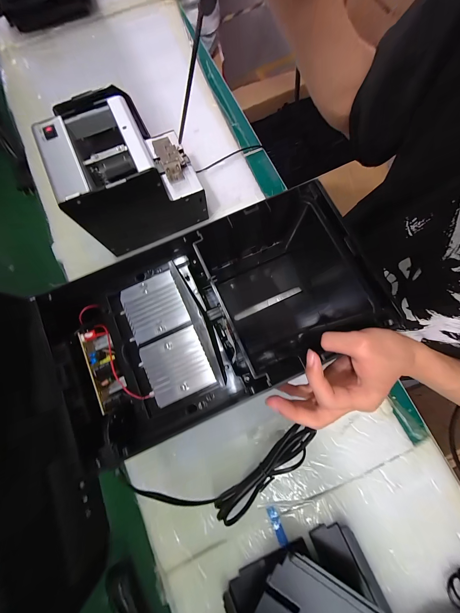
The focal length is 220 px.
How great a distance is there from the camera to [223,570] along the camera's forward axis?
11.34 inches

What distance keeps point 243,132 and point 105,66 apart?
36.9 cm

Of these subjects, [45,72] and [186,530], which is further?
[45,72]

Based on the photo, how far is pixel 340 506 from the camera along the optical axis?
0.301 metres

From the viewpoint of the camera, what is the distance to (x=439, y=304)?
0.221 m

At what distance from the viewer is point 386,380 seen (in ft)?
0.633

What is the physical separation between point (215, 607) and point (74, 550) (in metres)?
0.195

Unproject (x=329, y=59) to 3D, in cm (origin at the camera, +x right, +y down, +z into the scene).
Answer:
(10.5, -26.3, 23.0)

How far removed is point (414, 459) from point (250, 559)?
270 millimetres

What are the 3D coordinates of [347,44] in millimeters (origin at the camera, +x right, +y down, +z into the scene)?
(122, -271, 223)

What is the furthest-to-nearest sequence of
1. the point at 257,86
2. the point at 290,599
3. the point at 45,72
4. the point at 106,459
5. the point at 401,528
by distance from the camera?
the point at 257,86 → the point at 45,72 → the point at 401,528 → the point at 290,599 → the point at 106,459

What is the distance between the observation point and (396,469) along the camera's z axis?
1.021ft

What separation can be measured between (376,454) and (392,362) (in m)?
0.217

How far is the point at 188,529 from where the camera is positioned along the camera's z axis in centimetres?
30.4

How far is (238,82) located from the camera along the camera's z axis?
1.425 m

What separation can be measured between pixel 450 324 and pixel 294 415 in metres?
0.192

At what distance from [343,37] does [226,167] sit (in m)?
0.236

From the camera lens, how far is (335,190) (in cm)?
77.7

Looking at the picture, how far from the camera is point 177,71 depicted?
0.514 meters

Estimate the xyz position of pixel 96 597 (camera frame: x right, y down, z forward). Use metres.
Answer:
(-0.170, 0.371, 0.275)

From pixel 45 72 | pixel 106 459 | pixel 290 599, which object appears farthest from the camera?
pixel 45 72

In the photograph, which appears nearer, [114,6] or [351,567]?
[351,567]

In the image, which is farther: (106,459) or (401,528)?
(401,528)
